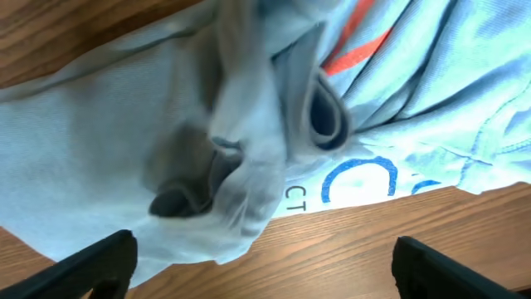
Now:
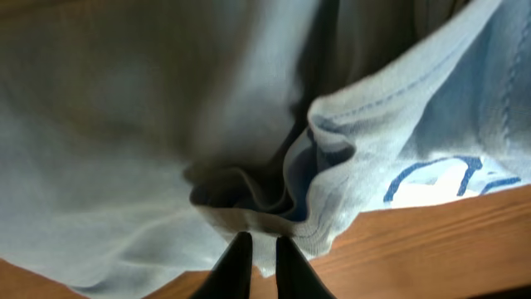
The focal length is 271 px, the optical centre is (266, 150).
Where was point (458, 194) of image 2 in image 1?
[389, 194]
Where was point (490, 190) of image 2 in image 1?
[420, 190]
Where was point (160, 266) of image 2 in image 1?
[147, 258]
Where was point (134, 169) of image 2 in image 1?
[114, 180]
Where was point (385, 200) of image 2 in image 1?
[323, 201]
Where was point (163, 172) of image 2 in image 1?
[134, 181]
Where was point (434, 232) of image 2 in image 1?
[391, 232]
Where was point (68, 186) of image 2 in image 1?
[72, 193]
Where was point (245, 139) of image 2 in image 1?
[186, 156]
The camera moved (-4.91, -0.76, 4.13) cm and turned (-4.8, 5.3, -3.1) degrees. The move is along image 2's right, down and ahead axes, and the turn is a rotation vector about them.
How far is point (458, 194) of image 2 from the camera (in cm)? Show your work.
Same point in image 1: (389, 194)
Lens distortion: small
With the camera's turn undone = (389, 194) rotated by (4.8, -5.3, 3.1) degrees = (357, 175)
Shift in x = 357 - 458 = -101 px
Pixels from centre = 357 - 266 = 91 px
Depth = (focal length · move right - pixels from centre · move ahead) / shift = (271 · (-4.91) - 91 · 4.13) / (-101) = (-1330.61 - 375.83) / (-101) = -1706.44 / (-101) = 16.9 cm
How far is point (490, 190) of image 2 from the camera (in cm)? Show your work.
Same point in image 1: (420, 190)
Lens distortion: small
With the camera's turn undone = (420, 190) rotated by (4.8, -5.3, 3.1) degrees = (386, 173)
Shift in x = 386 - 490 = -104 px
Pixels from centre = 386 - 266 = 120 px
Depth = (focal length · move right - pixels from centre · move ahead) / shift = (271 · (-4.91) - 120 · 4.13) / (-104) = (-1330.61 - 495.6) / (-104) = -1826.21 / (-104) = 17.6 cm
